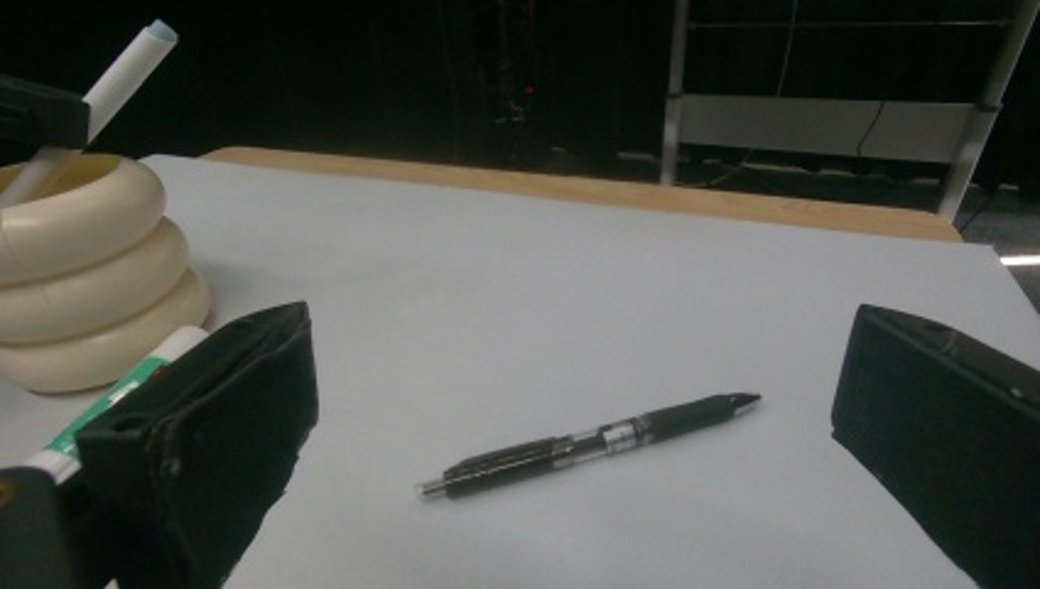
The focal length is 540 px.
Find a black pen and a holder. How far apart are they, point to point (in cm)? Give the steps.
Black pen: pixel (589, 445), depth ≈ 21.5 cm
Holder: pixel (87, 278), depth ≈ 24.8 cm
Offset in the image plane ≈ 24.1 cm
Depth offset = 24.8 - 21.5 = 3.3 cm
Straight-line distance = sqrt(offset in the image plane^2 + depth offset^2) = sqrt(24.1^2 + 3.3^2) = 24.3 cm
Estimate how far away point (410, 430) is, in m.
0.237
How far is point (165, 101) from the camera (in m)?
1.373
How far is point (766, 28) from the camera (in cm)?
158.9
